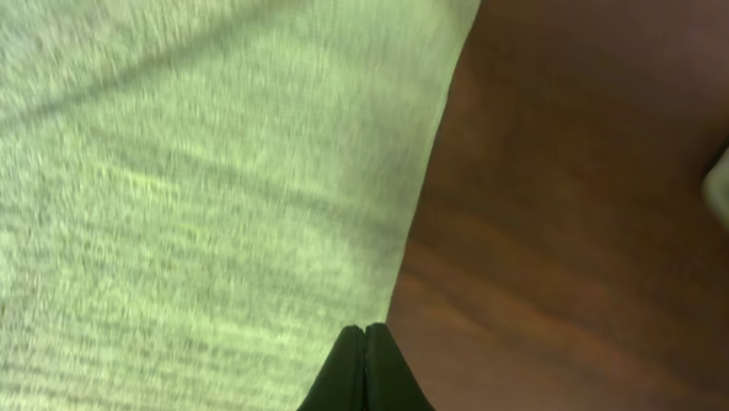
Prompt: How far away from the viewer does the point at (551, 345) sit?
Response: Roughly 7.7 in.

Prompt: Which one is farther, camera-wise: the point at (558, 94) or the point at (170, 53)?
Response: The point at (558, 94).

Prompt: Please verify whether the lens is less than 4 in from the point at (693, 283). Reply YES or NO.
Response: NO.

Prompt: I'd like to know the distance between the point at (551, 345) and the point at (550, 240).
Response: Roughly 2.0 in.

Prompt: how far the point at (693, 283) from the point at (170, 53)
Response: Roughly 11.0 in.

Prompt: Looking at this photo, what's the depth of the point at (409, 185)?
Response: Roughly 7.3 in.

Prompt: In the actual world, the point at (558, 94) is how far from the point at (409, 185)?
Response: Roughly 3.5 in.

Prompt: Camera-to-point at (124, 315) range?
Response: Roughly 6.3 in.

